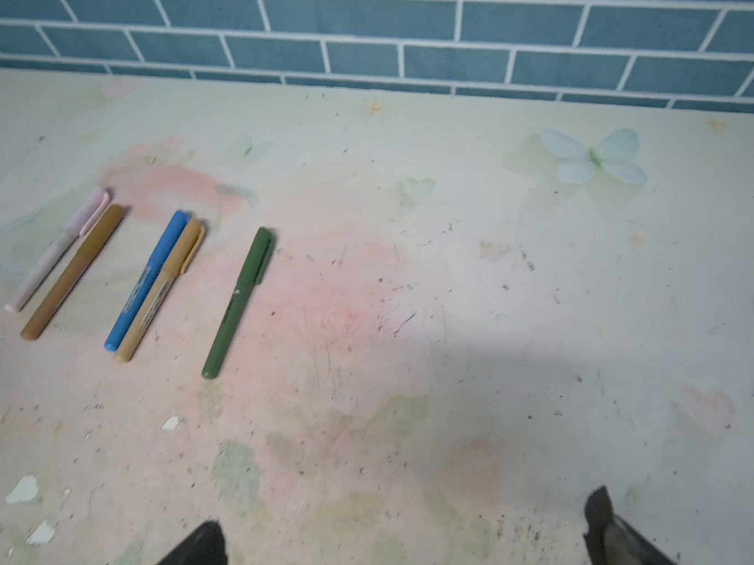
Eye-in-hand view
Input: What's the lateral misalignment of the dark green pen at (262,247) relative to the jaws?
Output: Something like 12.4cm to the left.
Input: left or right of the gripper, the pale pink pen at (85,217)?
Output: Left.
Input: how far left right up down to get on the blue pen at (181,217)
Output: 20.8cm to the left and 1.2cm up to line up with the blue pen at (181,217).
Input: Robot, how far forward along the tool axis is the dark green pen at (262,247) from your fingertips?
Output: Close to 27.4cm.
Input: Teleop check — nudging the hand 40cm forward, would it still be short of the pale pink pen at (85,217)? True or false?
Output: False
Input: in the cam frame, jaws up or down toward the pale pink pen at (85,217)
Output: Nudge it up.
